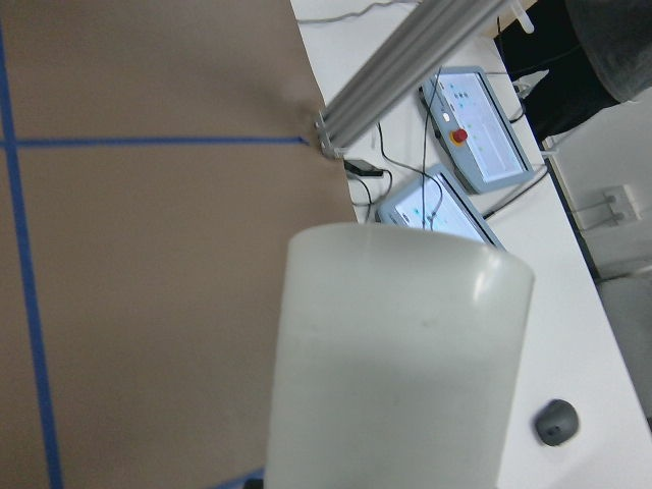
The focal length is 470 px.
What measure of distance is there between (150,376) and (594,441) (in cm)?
87.9

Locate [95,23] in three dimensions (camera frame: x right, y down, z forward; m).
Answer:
(-0.278, -0.263, 0.563)

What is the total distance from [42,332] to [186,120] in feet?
0.955

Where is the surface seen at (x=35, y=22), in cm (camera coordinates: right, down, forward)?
(-32.9, -24.8, 52.7)

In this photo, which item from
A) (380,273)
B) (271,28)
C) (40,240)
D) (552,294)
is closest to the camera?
(380,273)

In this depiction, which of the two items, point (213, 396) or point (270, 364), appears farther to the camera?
point (270, 364)

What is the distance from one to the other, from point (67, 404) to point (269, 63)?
1.647ft

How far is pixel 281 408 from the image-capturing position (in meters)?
0.145

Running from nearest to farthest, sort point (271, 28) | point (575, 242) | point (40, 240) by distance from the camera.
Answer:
point (40, 240), point (271, 28), point (575, 242)

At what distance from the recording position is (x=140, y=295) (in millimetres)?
488

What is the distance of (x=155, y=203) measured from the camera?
1.734 feet

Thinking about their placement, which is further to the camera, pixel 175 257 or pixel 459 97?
pixel 459 97

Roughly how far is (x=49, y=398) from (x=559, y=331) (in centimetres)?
92.2

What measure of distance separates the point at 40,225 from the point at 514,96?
1096 millimetres

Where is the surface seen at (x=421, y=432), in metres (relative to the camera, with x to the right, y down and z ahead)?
(0.025, 0.050, 0.125)

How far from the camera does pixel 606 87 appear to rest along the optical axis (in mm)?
1318

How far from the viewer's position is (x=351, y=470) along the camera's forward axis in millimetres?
127

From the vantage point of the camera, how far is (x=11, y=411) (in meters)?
0.404

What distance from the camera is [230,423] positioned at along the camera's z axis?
1.616 feet

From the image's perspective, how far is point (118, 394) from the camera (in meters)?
0.449

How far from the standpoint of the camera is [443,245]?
13.0 centimetres

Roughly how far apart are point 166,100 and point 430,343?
1.784ft

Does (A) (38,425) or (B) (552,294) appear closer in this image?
(A) (38,425)
